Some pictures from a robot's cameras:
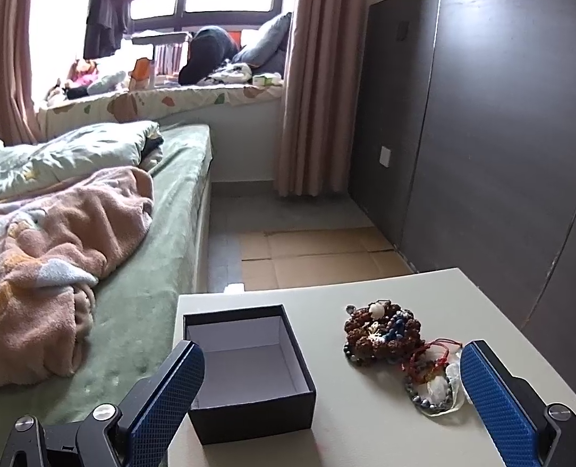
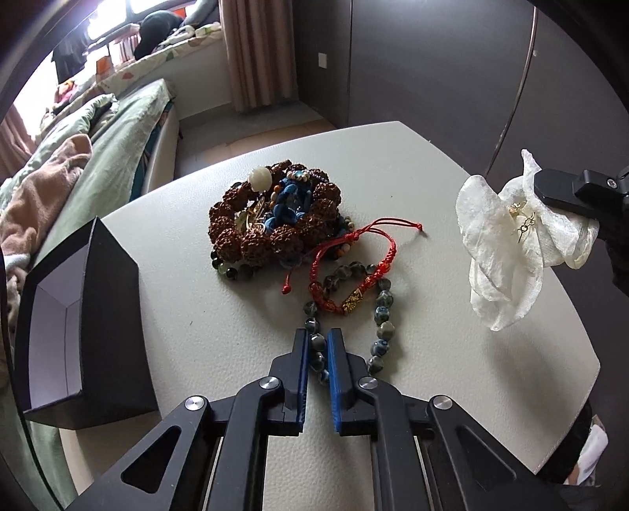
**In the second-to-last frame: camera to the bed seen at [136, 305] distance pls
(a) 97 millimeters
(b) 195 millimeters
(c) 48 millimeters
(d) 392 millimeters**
d

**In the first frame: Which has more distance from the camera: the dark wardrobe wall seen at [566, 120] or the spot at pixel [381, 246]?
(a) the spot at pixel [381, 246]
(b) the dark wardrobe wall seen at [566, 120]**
a

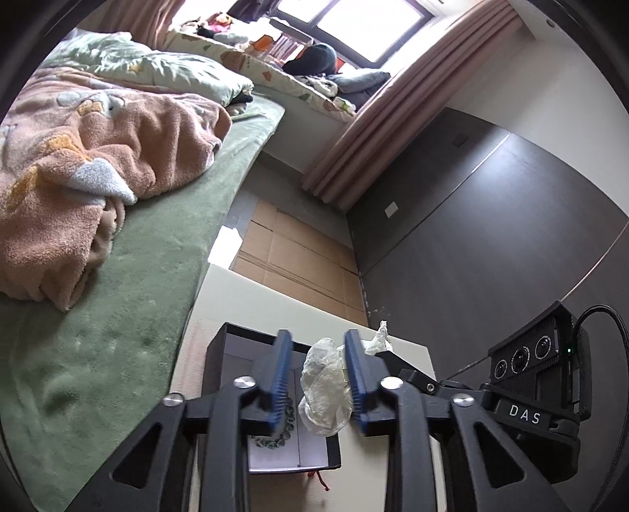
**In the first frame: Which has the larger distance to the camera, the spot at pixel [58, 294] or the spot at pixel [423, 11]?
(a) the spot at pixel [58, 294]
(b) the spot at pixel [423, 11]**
b

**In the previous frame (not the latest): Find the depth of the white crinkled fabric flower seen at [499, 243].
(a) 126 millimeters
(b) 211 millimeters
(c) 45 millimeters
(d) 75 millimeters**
d

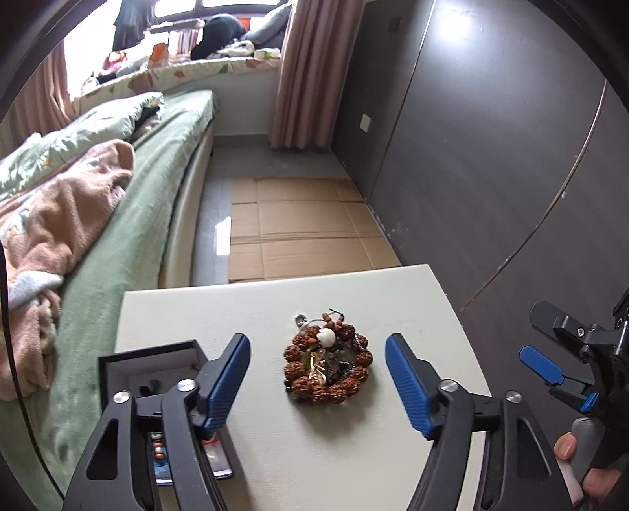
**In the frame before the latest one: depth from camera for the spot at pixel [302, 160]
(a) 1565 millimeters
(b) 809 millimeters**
a

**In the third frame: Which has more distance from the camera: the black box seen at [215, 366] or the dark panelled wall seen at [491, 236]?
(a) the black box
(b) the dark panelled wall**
b

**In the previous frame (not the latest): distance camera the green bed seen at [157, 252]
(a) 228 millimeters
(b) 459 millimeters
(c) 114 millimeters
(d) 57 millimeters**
a

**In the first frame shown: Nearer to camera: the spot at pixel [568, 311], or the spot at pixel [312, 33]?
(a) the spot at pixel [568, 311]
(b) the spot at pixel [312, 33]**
a

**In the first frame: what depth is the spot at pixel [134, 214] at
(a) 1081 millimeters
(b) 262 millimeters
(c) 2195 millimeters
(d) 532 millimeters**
d

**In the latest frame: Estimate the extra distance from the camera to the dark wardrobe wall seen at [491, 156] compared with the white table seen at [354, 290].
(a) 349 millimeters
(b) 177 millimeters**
b

